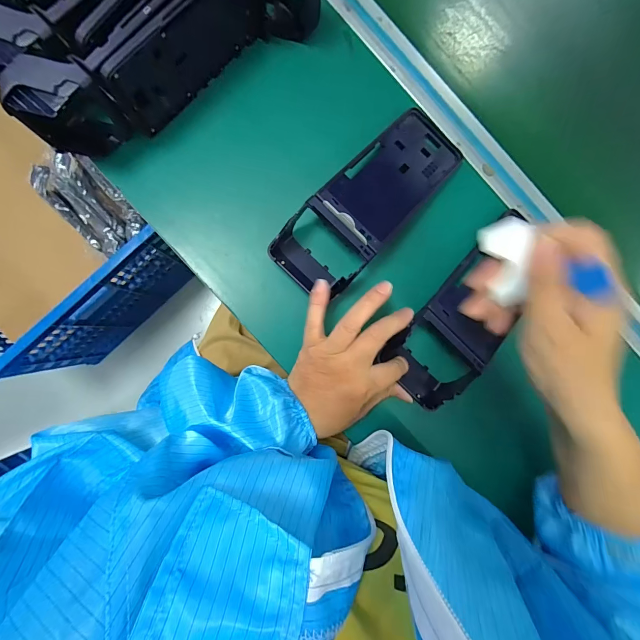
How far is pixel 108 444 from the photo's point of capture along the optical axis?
255 millimetres

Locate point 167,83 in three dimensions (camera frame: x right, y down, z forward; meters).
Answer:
(-0.138, -0.214, 0.305)

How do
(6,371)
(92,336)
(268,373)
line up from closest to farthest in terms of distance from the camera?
(268,373) → (6,371) → (92,336)

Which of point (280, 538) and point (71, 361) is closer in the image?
point (280, 538)

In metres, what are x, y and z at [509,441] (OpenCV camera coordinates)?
(0.201, 0.129, 0.357)

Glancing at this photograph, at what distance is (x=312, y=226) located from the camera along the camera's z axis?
13.69 inches

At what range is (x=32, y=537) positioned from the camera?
0.202 meters

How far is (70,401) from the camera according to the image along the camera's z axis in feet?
4.573

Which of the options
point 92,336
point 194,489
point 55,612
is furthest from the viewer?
point 92,336

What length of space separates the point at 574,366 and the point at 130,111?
394mm

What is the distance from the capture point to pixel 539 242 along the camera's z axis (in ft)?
0.664

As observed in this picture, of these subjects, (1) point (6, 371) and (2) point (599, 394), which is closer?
(2) point (599, 394)

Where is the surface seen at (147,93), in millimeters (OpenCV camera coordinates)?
(-152, -200, 297)

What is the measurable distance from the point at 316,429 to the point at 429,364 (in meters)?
0.139

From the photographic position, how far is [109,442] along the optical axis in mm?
255

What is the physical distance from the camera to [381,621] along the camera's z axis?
0.172 metres

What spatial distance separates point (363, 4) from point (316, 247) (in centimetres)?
26.4

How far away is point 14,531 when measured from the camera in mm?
199

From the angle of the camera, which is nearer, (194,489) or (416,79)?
(194,489)

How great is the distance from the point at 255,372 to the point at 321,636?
210 millimetres

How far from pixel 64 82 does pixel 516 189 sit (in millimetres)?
427

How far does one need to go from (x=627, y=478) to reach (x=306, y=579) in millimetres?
226

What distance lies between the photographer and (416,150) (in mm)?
349
